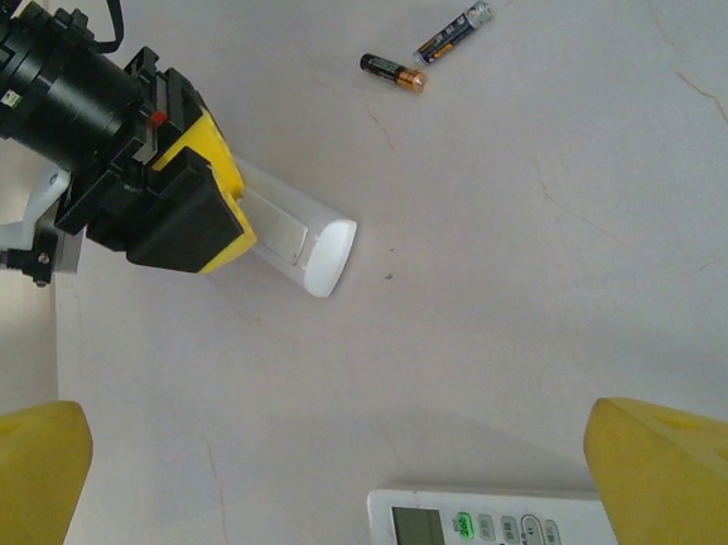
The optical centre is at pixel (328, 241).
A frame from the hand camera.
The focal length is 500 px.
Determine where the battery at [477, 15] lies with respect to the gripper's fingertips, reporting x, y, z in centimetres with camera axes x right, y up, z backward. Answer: (7.2, 14.6, -14.9)
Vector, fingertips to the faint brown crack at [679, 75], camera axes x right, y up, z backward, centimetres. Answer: (13.4, 9.9, -9.6)
